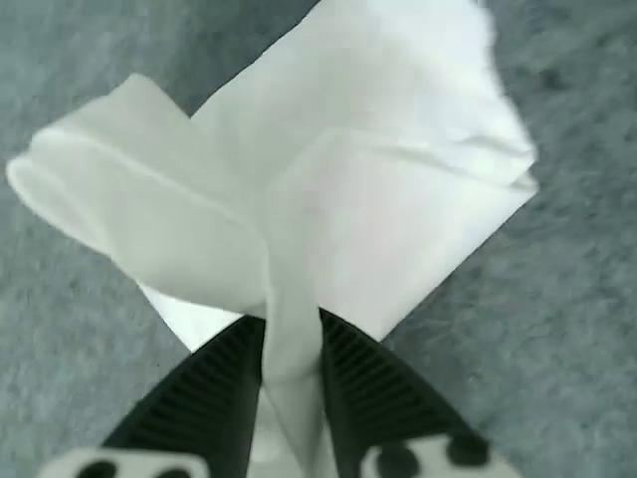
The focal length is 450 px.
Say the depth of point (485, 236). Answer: 8.4 inches
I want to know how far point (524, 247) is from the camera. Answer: 8.5 inches
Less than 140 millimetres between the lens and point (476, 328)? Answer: no
